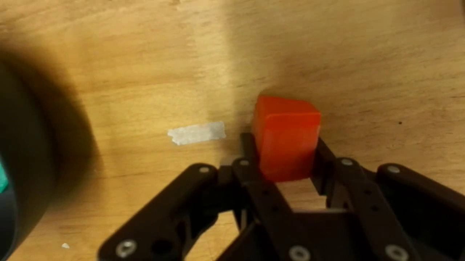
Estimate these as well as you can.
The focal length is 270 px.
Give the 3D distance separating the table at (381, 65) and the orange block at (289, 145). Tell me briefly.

Roughly 7.2 cm in a straight line.

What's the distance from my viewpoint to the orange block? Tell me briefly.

14.0 cm.

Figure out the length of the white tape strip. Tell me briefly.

It comes to about 4.0 cm.

